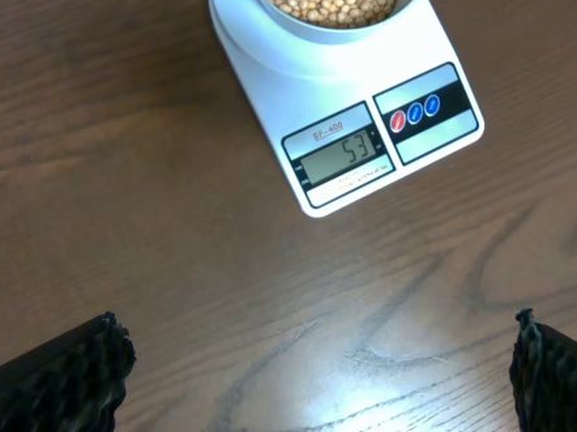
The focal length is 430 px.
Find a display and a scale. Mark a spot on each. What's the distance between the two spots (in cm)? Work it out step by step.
Display: at (346, 152), depth ≈ 30.2 cm
Scale: at (358, 92), depth ≈ 30.2 cm
Offset across the image ≈ 4.4 cm
Depth offset = 30.2 - 30.2 = 0.0 cm
Distance = √(offset across the image² + depth offset²) = √(4.4² + 0.0²) = 4.4 cm
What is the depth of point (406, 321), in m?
0.318
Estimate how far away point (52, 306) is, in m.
0.291
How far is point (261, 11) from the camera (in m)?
0.268
